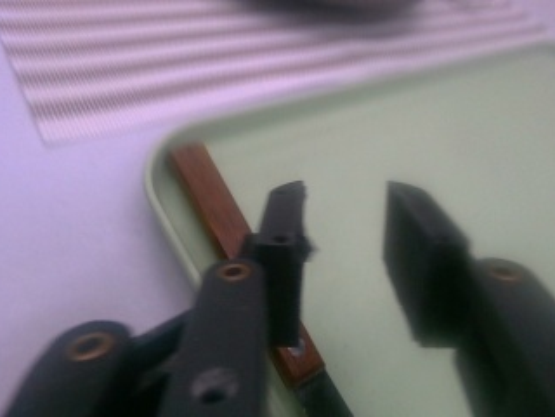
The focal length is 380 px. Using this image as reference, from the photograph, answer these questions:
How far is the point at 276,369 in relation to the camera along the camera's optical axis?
114 mm

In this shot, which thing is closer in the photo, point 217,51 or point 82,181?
point 82,181

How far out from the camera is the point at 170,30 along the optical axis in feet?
0.733

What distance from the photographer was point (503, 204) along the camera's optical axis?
0.185 m

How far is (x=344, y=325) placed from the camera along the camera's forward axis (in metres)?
0.131

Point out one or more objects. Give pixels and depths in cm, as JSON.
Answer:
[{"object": "brown handle", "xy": [210, 198], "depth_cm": 13.8}]

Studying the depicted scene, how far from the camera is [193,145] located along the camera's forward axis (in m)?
0.152

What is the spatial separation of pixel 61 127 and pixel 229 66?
0.093m

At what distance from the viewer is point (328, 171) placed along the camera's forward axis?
17.4 centimetres

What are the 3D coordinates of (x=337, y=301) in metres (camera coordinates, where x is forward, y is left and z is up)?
(0.136, -0.022, -0.034)

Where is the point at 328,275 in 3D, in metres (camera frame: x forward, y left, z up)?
(0.142, -0.020, -0.025)

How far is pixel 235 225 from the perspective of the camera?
13.4 cm

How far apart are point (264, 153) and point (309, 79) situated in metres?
0.075

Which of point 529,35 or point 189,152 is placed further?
point 529,35

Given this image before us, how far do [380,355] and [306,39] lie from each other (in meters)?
0.204

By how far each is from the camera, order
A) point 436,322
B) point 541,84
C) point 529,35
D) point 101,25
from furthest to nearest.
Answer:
point 529,35, point 541,84, point 101,25, point 436,322

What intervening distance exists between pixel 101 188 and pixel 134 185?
1.2 cm

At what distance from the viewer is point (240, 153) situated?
0.559 feet
